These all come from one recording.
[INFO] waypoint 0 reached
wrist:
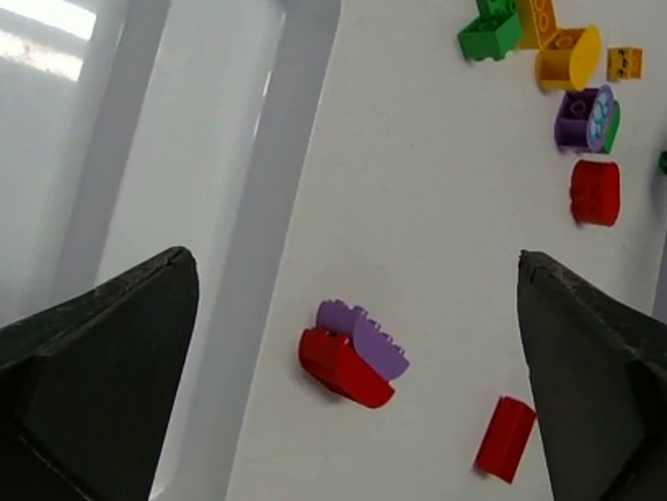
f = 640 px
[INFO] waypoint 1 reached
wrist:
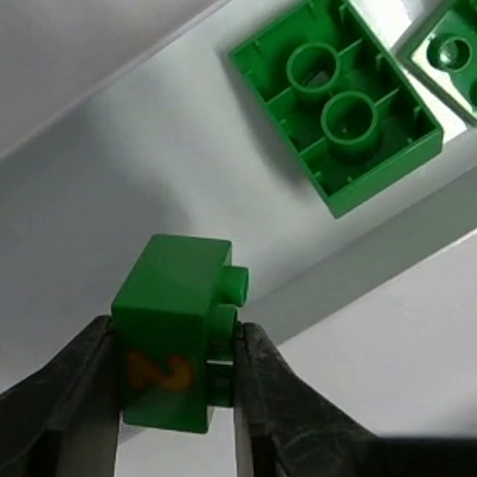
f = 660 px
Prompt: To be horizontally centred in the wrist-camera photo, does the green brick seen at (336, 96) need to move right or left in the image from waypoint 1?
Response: Left

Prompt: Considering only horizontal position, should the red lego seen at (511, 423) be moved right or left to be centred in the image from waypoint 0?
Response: Left

